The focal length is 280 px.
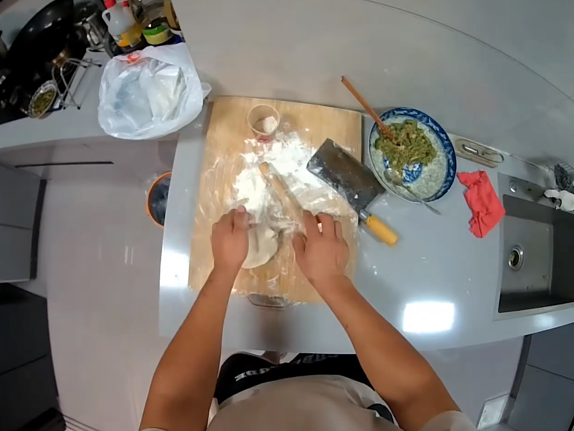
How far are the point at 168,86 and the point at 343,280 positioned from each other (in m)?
0.563

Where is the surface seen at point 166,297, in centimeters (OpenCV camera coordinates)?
(-27.5, 18.2, 58.0)

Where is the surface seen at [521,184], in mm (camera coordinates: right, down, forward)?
(763, -115, 683)

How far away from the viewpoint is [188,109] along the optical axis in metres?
0.547

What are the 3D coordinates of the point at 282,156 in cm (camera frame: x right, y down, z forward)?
(-1.0, -13.3, 62.5)

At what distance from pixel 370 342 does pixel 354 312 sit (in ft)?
0.189

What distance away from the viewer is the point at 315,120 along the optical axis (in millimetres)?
642

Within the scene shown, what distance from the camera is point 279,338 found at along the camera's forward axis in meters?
0.608

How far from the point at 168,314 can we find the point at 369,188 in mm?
538

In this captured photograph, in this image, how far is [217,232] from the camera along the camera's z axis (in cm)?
51.8

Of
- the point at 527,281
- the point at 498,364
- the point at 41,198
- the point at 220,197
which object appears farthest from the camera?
the point at 498,364

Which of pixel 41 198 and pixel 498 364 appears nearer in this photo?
pixel 41 198

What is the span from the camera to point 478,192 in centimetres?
65.0

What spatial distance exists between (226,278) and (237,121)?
14.37 inches

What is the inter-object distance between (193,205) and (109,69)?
1.473 ft

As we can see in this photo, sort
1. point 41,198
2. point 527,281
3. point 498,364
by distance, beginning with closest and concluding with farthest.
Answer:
point 527,281 < point 41,198 < point 498,364

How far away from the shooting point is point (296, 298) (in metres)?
0.596

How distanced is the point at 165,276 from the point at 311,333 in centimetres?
36.8

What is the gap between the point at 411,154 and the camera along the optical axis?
2.061 ft

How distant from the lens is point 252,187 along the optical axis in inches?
23.68

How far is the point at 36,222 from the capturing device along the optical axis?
50.54 inches

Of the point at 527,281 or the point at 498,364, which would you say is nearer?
the point at 527,281

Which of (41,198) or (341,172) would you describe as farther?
(41,198)
